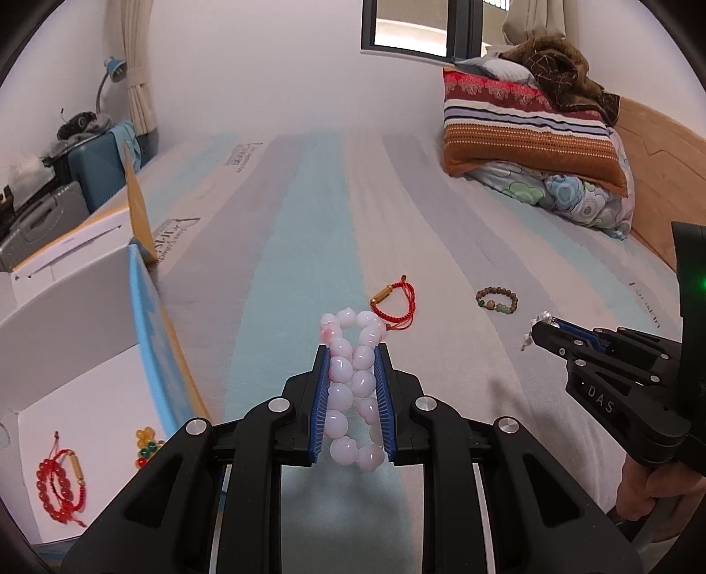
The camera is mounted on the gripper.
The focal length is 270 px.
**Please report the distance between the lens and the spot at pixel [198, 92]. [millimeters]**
817 millimeters.

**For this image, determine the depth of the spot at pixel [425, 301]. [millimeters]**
The camera is 329 millimeters from the spot at pixel [425, 301].

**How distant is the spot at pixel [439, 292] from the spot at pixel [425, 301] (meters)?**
Around 0.030 meters.

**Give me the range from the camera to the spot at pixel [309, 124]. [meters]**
Estimated at 1.004 meters.

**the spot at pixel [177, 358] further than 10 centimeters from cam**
yes

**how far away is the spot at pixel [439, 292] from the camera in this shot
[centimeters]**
Around 34.4 centimeters.

